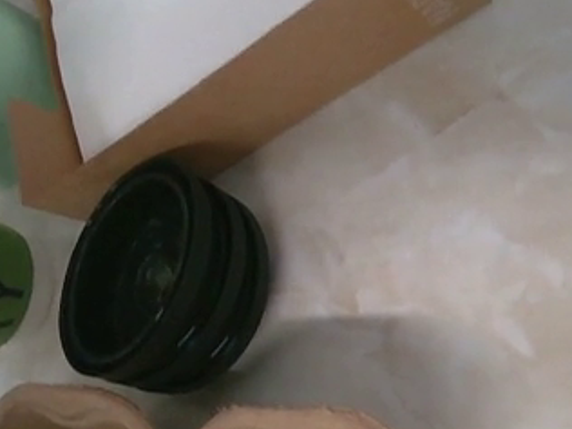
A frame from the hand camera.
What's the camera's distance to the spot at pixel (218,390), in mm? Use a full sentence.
The spot at pixel (218,390) appears at a camera distance of 306 mm.
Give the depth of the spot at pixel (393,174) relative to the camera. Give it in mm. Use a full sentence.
The spot at pixel (393,174) lies at roughly 282 mm from the camera.
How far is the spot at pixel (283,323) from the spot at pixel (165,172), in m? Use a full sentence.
The estimated distance from the spot at pixel (165,172) to the spot at pixel (283,323) is 0.08 m.
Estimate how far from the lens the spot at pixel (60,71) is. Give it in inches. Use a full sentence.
The camera sees the spot at pixel (60,71) at a depth of 15 in.
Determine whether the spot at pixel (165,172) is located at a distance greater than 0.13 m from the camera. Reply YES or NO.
YES
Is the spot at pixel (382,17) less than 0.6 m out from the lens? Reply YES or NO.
YES
